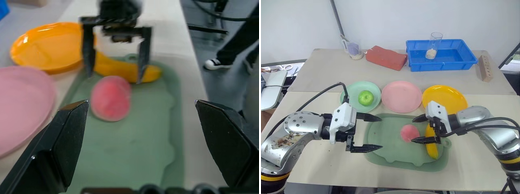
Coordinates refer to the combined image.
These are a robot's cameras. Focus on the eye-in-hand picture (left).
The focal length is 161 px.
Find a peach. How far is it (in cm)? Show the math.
Position in the image: (110, 99)
Edge pixels: (109, 121), (112, 75)
Span in pixels = √((112 - 109)² + (121 - 75)²) = 46 px
Actual span ≈ 6.7 cm
Distance = focal length · actual span / span in pixels = 161 · 6.7 / 46 = 23.4 cm
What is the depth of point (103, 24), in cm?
22.7
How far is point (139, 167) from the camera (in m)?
0.208
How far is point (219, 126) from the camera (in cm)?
7.8
